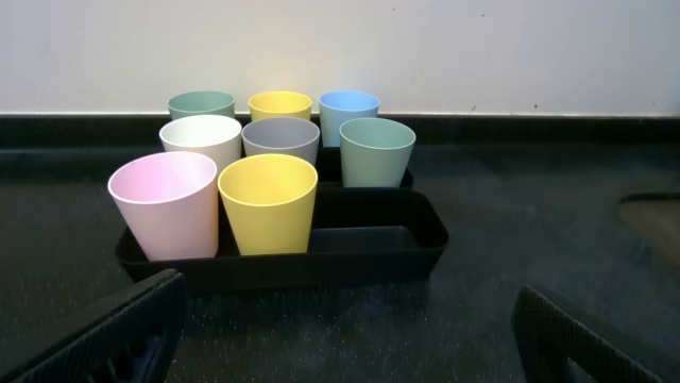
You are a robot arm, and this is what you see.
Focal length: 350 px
- the yellow cup seen at (268, 181) aperture needed: 6.3 centimeters
- point-to-point distance the black tray seen at (378, 238)–the yellow cup seen at (268, 181): 12.0 centimeters
- the pink cup seen at (164, 185)-the black tray seen at (378, 238) closer to camera: The pink cup
